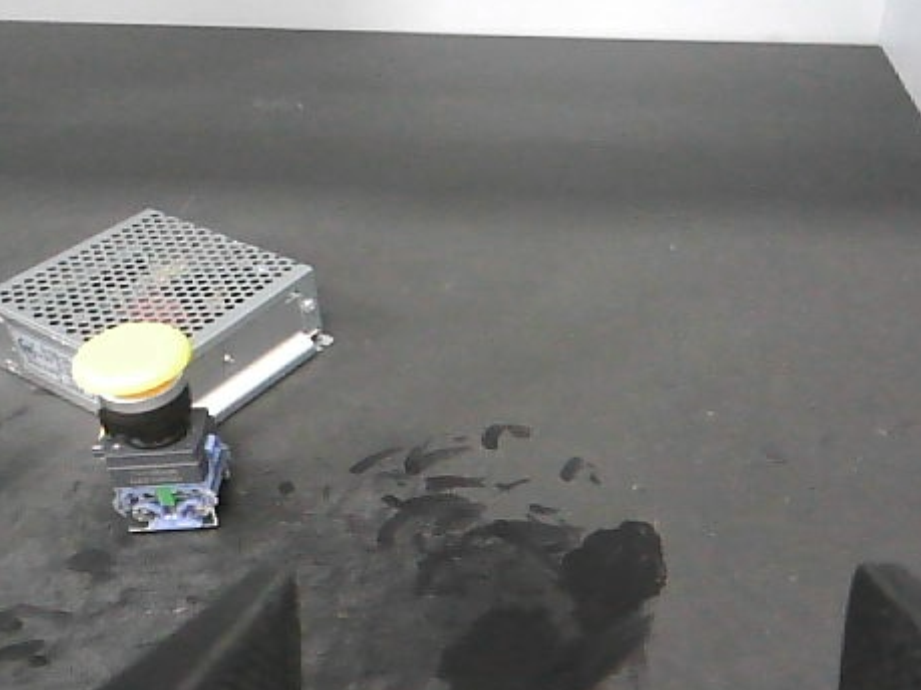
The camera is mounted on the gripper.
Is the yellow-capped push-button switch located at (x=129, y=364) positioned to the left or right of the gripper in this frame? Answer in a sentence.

Relative to the gripper, the yellow-capped push-button switch located at (x=129, y=364) is on the left.

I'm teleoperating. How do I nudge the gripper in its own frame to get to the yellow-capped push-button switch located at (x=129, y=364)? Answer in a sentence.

The TCP reaches the yellow-capped push-button switch located at (x=129, y=364) after a tool-frame translation of 14.8 centimeters to the left, 4.2 centimeters down and 22.1 centimeters forward.

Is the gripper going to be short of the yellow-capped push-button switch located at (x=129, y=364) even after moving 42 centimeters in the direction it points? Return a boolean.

false

